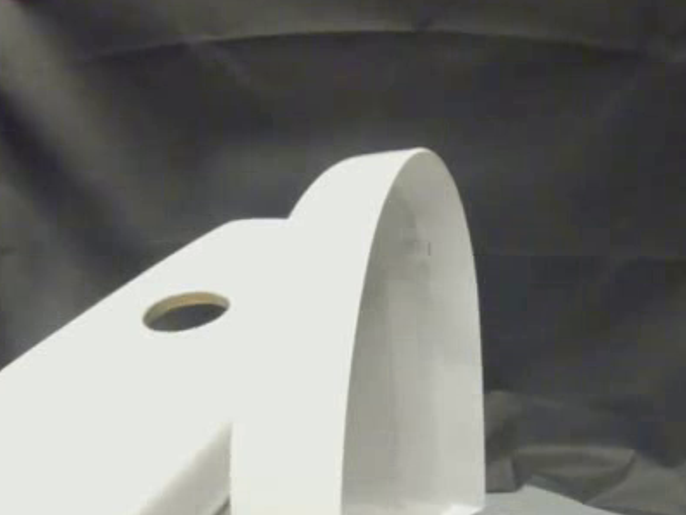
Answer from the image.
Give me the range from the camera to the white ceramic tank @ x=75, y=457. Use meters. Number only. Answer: 0.174
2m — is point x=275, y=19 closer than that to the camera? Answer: Yes.
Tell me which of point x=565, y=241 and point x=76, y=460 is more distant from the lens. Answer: point x=565, y=241
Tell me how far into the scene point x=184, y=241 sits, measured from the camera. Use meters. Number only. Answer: 0.958
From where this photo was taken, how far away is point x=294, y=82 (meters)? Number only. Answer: 0.817
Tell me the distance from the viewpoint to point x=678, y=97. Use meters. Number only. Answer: 0.699
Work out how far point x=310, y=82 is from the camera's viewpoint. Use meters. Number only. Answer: 0.814
